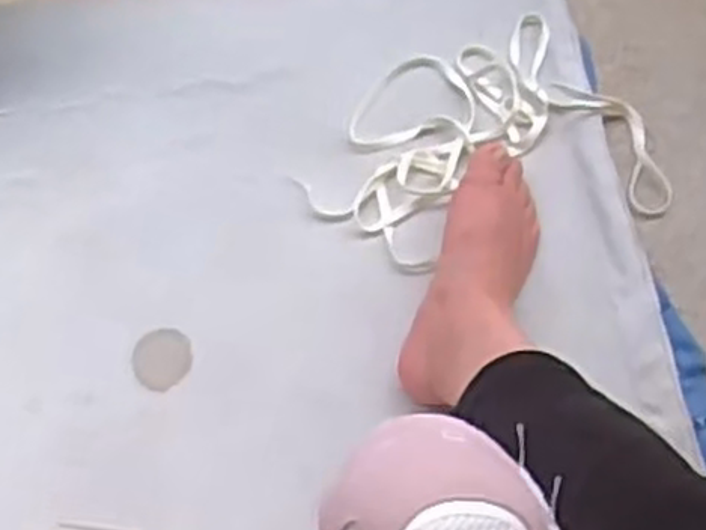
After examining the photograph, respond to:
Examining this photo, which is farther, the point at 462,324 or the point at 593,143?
the point at 593,143

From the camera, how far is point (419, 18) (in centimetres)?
88.6

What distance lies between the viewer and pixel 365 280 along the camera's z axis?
2.697ft

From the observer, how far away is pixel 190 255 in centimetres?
85.2

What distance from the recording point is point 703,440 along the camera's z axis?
74.1cm

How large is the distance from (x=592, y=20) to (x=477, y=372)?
1.245 feet

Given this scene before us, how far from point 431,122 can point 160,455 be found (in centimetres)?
34.2

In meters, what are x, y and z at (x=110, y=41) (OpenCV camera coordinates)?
(-0.194, -0.180, 0.856)

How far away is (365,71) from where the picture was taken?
2.832 feet

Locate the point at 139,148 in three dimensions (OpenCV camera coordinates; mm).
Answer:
(-172, -95, 860)

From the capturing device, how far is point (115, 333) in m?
0.849

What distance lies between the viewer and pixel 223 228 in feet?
2.791

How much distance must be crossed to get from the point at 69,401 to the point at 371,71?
35.7 cm

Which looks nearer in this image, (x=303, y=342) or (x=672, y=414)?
(x=672, y=414)

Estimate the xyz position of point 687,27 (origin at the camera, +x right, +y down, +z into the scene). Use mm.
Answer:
(283, -201, 864)

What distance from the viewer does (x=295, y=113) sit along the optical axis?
33.53 inches

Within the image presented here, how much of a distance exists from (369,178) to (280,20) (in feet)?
0.489

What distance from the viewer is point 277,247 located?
0.844m

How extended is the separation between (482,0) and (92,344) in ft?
1.421

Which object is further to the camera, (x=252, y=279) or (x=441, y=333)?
(x=252, y=279)

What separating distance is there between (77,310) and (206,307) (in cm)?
10.2
